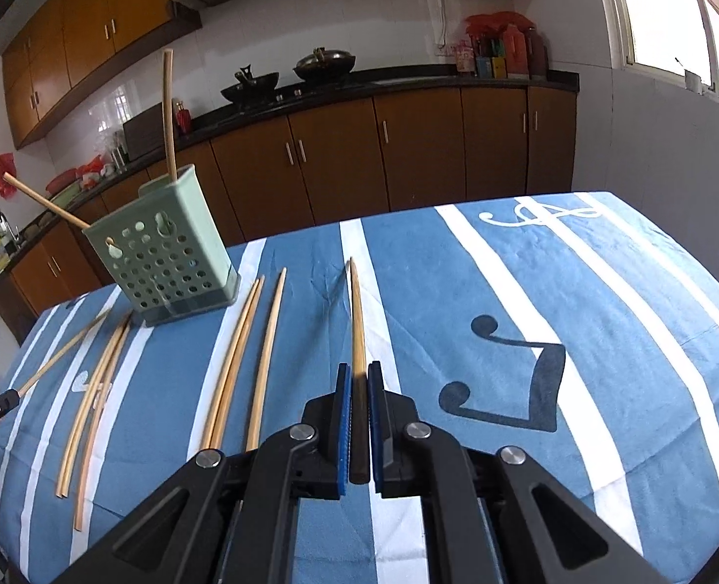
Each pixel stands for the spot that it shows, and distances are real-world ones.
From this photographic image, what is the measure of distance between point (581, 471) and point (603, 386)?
2.67 inches

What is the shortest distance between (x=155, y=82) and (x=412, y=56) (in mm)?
1614

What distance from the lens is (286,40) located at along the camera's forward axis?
126.8cm

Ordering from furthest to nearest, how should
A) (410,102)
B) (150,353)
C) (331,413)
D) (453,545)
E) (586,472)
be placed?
(410,102) > (150,353) > (586,472) > (331,413) > (453,545)

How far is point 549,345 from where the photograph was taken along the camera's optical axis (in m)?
0.196

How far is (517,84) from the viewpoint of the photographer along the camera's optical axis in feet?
3.503

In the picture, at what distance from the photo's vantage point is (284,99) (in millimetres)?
1206

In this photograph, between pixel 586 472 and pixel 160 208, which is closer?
pixel 586 472

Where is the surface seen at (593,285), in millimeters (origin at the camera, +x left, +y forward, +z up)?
(-228, 233, 7)

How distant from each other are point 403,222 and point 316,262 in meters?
0.122

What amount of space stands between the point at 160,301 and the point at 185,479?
285 mm

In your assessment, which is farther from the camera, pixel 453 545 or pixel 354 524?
pixel 354 524

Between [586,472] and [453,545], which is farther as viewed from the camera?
[586,472]

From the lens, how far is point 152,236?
23.1 centimetres

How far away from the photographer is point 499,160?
1.320 m

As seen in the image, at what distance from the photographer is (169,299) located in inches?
11.04

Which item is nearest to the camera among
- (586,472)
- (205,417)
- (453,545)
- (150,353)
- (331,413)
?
(453,545)

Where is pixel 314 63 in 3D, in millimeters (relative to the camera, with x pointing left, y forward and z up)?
(211, 1125, 1068)

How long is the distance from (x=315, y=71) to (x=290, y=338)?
56.44 inches

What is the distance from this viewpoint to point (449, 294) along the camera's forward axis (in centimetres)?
26.0

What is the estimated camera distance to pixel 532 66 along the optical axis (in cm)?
114.1

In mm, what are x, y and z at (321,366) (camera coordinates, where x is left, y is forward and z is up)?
(28, 221, -55)

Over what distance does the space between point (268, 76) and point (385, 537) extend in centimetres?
162.0
